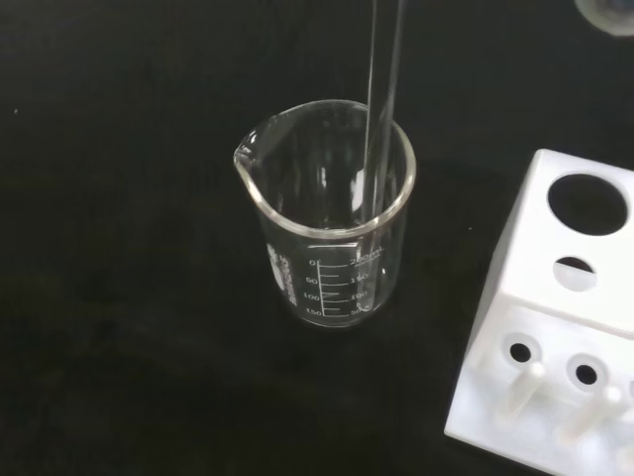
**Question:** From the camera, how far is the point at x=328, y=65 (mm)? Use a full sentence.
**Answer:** Measured from the camera, the point at x=328, y=65 is 407 millimeters away.

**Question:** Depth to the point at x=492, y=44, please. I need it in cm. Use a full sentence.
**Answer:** Seen from the camera, the point at x=492, y=44 lies at a depth of 41.2 centimeters.

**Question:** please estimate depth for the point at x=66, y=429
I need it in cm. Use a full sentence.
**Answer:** The point at x=66, y=429 is at a depth of 28.7 centimeters.

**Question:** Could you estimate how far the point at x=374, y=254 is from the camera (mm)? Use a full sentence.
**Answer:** The estimated depth of the point at x=374, y=254 from the camera is 248 millimeters.

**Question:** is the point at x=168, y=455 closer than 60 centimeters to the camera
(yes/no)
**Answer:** Yes.

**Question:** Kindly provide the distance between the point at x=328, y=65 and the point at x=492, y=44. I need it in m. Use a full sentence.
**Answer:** The 3D distance between the point at x=328, y=65 and the point at x=492, y=44 comes to 0.112 meters.

